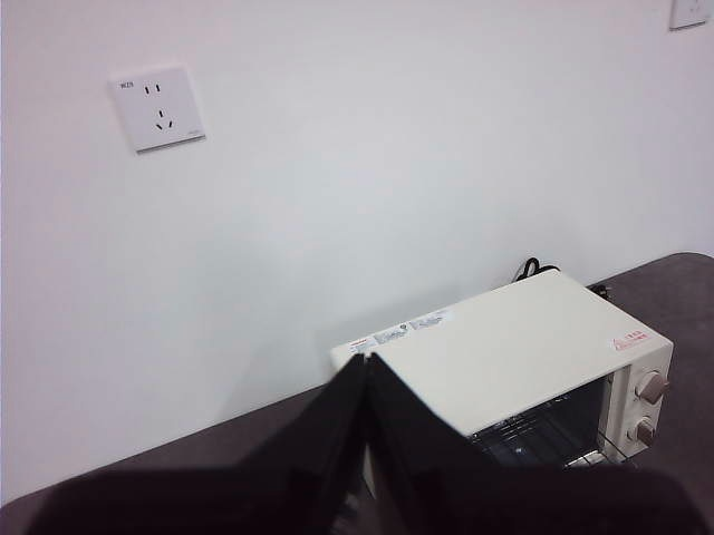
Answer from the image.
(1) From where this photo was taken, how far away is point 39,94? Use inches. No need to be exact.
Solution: ~23 in
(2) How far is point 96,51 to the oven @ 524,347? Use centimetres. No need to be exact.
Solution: ~61 cm
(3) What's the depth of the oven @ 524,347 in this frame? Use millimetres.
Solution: ~612 mm
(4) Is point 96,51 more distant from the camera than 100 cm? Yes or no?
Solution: no
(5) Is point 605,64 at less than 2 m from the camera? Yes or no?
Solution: yes
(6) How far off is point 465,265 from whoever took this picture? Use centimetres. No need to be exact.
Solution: ~92 cm
